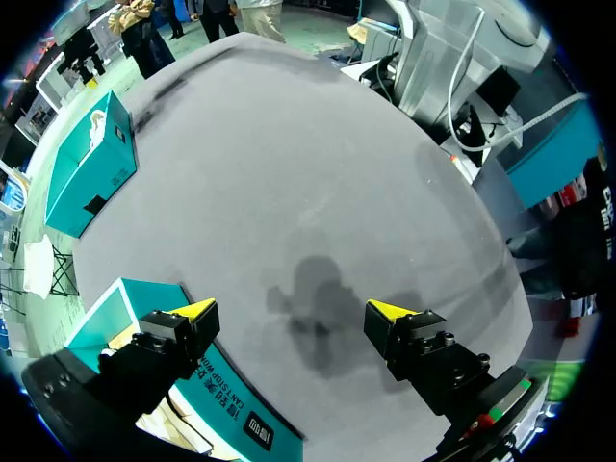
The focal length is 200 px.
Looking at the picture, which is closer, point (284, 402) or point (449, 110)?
point (284, 402)

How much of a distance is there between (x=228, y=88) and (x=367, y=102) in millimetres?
374

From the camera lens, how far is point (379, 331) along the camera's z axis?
90 mm

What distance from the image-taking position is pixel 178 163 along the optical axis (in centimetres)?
36.7

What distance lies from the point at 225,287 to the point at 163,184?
0.261 metres

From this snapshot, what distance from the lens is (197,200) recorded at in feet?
1.121

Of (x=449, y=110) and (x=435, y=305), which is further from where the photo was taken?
(x=449, y=110)

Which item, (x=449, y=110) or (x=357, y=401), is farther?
(x=449, y=110)

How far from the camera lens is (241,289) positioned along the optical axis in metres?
0.300

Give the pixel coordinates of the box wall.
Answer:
(231, 409)

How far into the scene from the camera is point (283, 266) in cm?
31.1

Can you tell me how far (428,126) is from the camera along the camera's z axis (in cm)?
66.4

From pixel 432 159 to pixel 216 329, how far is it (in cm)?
49.4

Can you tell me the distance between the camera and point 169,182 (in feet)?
1.159

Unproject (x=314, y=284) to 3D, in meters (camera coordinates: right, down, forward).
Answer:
(0.020, 0.082, 0.304)

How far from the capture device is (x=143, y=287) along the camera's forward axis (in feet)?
0.651

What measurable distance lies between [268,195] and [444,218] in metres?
0.345

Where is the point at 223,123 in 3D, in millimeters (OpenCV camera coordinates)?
(-177, -243, 395)
